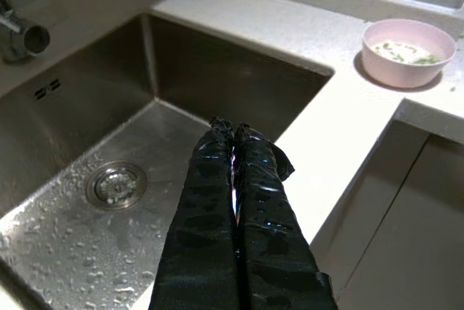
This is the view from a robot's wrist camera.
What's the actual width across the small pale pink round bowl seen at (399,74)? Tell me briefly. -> Edge to edge, the small pale pink round bowl seen at (399,74) spans 0.120 m.
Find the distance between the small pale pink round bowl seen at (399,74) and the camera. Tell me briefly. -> The small pale pink round bowl seen at (399,74) sits 0.498 m from the camera.
